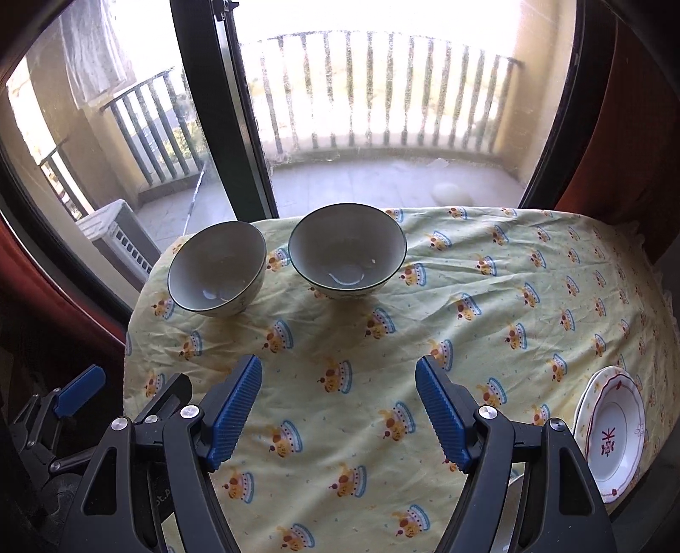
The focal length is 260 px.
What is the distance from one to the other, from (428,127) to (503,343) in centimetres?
201.2

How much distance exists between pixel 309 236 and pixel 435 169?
184.8 centimetres

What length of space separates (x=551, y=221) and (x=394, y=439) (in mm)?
501

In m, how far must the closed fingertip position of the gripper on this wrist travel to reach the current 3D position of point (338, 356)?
0.153

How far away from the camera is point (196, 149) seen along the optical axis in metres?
1.657

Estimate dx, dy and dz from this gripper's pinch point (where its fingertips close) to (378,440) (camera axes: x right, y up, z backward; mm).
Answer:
(38, -107, -93)

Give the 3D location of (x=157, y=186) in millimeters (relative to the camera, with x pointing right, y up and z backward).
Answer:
(-1554, 905, -1731)

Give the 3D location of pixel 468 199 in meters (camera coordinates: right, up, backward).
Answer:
(0.883, 0.619, -1.530)

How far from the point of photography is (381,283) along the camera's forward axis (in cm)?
24.4

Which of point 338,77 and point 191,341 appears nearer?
point 191,341

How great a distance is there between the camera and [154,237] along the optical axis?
150.7cm

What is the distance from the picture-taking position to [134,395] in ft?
0.810

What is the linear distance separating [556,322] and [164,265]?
1.971 ft

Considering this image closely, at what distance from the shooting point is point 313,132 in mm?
1699

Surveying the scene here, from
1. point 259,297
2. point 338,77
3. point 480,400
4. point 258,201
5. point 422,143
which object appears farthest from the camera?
point 422,143

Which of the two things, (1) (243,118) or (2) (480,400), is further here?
(1) (243,118)

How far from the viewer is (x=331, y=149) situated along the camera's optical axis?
183.2 centimetres

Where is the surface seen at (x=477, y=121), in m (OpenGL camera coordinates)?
(1.136, 1.388, -1.580)

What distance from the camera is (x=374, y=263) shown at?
30.2cm

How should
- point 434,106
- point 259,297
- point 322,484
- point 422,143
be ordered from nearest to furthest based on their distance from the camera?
point 322,484 → point 259,297 → point 434,106 → point 422,143

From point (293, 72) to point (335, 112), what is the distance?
1.442 feet

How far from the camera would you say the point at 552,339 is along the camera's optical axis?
0.267 m

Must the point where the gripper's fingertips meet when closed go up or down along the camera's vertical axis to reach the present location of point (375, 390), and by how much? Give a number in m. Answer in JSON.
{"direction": "down", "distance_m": 0.066}

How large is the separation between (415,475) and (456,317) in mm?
189

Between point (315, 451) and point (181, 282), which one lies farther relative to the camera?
point (181, 282)

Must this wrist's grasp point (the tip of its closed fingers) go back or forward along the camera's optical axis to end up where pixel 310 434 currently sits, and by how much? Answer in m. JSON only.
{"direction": "forward", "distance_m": 0.105}

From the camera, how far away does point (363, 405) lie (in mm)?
248
